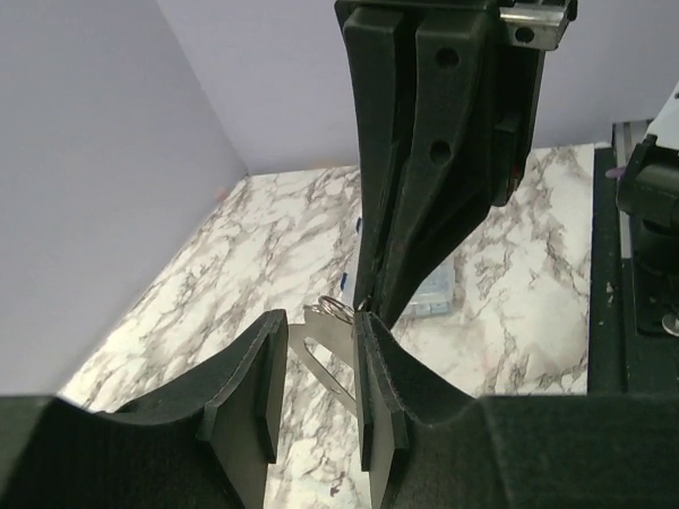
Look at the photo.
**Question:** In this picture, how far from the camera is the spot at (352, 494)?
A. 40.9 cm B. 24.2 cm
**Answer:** A

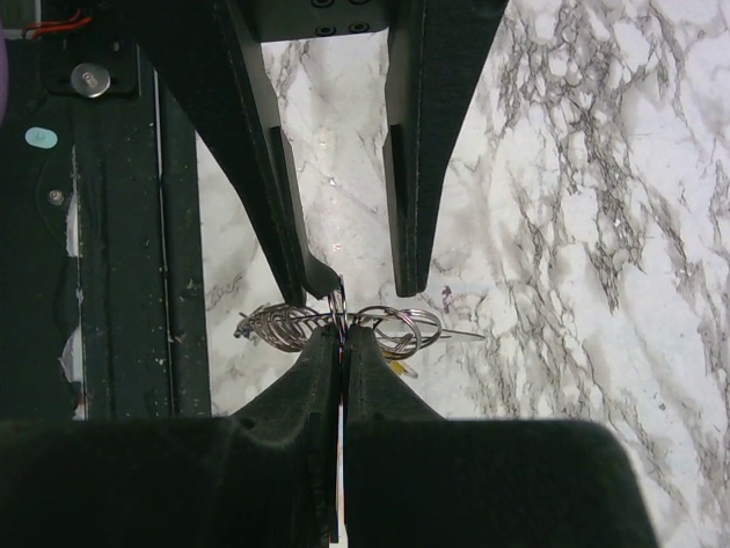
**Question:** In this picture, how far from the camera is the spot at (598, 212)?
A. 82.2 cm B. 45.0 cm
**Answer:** B

